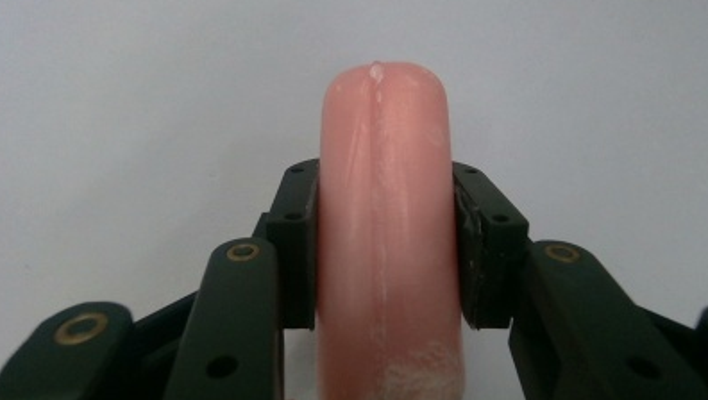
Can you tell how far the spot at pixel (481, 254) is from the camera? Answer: 74 millimeters.
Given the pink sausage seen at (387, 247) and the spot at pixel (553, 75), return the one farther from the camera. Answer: The spot at pixel (553, 75).
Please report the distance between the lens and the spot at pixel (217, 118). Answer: 139 millimeters.
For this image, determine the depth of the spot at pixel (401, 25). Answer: 150 millimeters.
